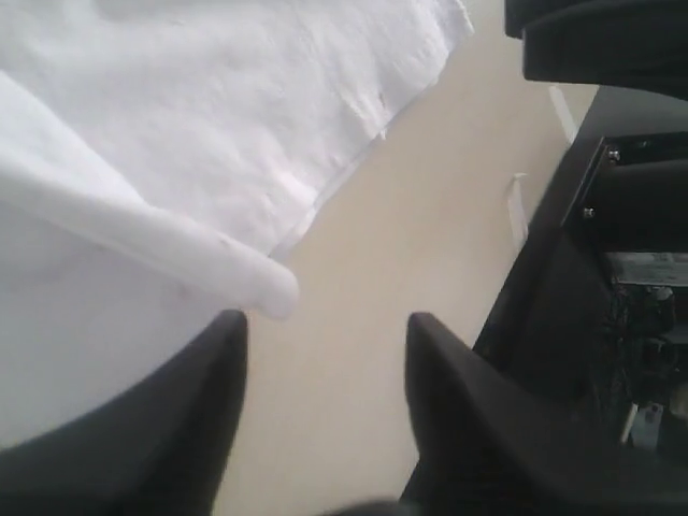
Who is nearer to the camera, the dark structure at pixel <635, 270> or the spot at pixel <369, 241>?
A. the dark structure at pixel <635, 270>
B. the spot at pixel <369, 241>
B
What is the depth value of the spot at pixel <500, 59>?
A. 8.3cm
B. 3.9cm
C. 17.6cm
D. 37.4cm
D
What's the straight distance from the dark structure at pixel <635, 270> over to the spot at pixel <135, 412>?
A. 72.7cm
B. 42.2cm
B
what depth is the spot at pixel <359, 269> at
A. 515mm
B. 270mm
B
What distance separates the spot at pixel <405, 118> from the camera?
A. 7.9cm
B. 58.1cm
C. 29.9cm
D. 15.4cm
C
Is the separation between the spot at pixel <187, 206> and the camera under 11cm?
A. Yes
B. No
B
